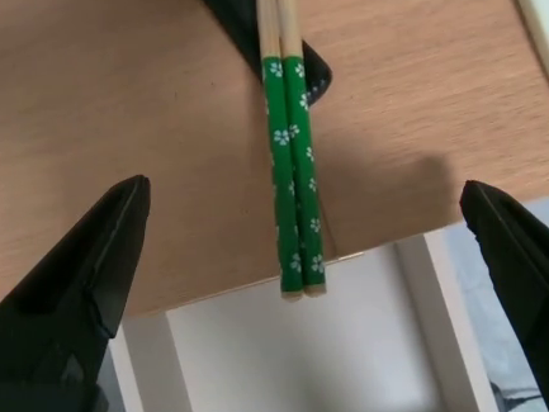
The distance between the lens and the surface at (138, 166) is 0.155 m.
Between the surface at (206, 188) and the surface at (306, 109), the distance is 0.048 m.
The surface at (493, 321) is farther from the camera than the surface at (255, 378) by 0.355 m.
